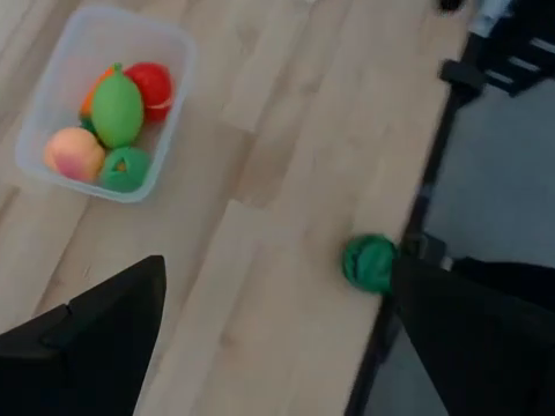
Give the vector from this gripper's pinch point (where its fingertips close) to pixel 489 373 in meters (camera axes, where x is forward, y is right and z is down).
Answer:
(-0.036, 0.039, 0.011)

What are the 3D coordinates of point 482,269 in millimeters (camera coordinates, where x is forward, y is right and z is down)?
(1090, 571, 173)

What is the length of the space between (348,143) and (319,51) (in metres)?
0.120

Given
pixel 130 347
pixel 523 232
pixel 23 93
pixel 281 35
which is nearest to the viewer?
pixel 130 347

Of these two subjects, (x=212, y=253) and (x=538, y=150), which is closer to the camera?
(x=212, y=253)

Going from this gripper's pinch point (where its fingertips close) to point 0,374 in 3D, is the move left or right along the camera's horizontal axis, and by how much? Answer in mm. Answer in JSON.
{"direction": "left", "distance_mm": 35}

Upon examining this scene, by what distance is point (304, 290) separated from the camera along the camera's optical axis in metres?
0.416

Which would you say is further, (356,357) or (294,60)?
(294,60)

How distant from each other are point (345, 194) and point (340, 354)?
0.178 m

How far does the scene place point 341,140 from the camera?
450 mm

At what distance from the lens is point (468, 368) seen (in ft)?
0.259

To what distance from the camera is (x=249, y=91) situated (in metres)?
0.438

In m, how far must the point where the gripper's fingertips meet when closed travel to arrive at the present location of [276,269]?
0.307

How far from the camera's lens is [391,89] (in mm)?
472

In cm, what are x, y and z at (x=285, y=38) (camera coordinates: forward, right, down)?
(45.7, 0.8, -20.6)

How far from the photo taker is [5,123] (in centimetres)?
38.1

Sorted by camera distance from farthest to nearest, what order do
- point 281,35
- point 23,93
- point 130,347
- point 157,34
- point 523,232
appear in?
1. point 523,232
2. point 281,35
3. point 23,93
4. point 157,34
5. point 130,347

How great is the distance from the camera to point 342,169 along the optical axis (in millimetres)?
445

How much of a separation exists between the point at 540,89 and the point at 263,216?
1582mm

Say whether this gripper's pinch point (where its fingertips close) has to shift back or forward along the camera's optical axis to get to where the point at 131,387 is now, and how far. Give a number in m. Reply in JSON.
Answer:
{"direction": "back", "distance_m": 0.028}

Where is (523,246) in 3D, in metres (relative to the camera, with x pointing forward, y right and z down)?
(1.401, 0.873, 0.139)

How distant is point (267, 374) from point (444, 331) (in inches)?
13.64

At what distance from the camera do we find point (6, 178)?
373 millimetres

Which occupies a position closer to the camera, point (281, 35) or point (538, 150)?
point (281, 35)

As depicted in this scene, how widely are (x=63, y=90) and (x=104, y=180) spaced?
0.464 ft

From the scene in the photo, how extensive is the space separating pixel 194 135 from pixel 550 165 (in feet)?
5.044

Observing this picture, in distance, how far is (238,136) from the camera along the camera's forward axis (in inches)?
16.82
